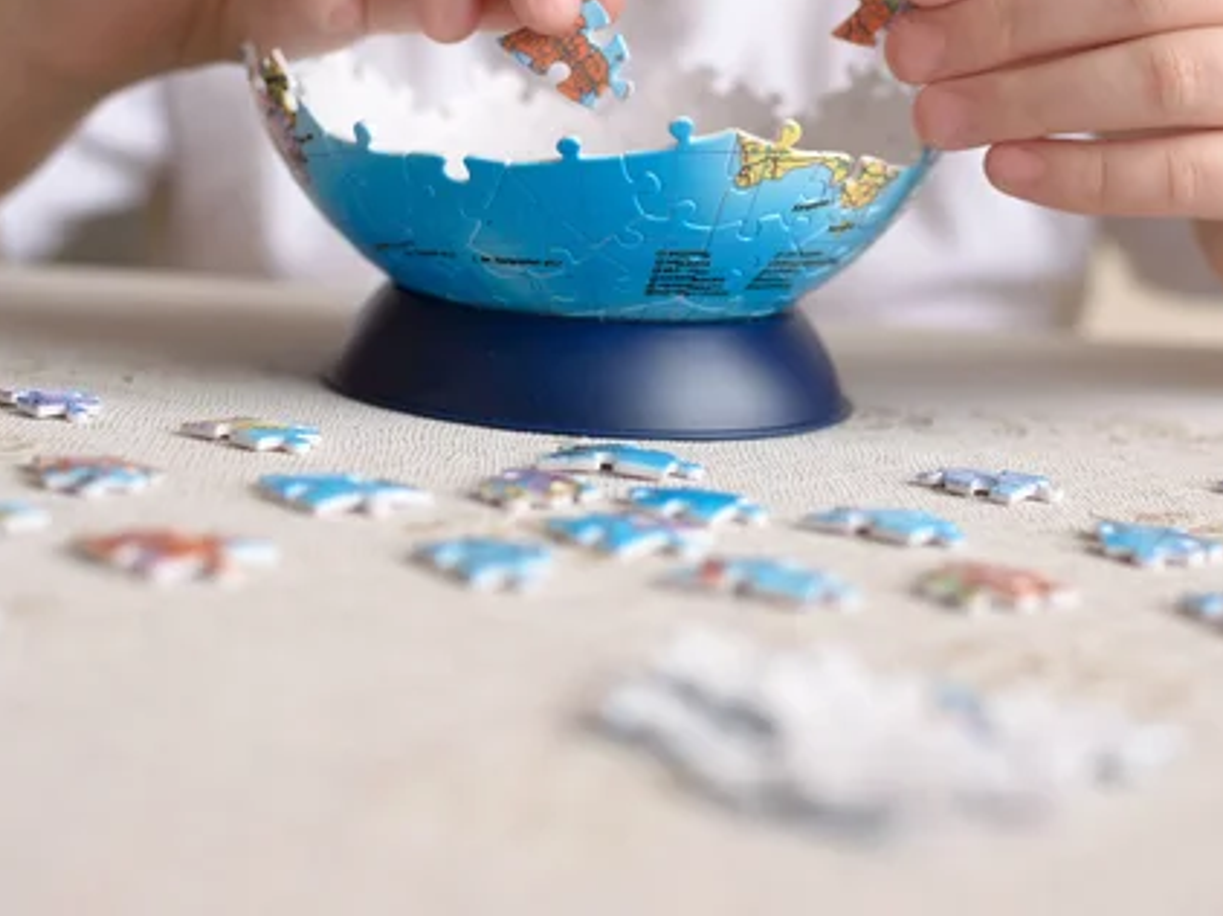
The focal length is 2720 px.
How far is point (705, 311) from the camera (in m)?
0.511
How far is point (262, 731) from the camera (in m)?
0.348
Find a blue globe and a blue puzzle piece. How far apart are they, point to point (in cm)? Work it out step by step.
Blue globe: pixel (595, 215), depth ~ 48.7 cm
Blue puzzle piece: pixel (769, 581), depth ~ 40.2 cm
Gap in the image plane ~ 6.4 cm
Depth gap = 48.7 - 40.2 = 8.5 cm
Straight-line distance = sqrt(gap in the image plane**2 + depth gap**2) = sqrt(6.4**2 + 8.5**2) = 10.6 cm
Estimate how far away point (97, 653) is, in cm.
36.3
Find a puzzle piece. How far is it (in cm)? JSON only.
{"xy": [178, 555], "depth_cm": 39.0}
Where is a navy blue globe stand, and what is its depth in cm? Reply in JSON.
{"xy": [589, 372], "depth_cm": 50.6}
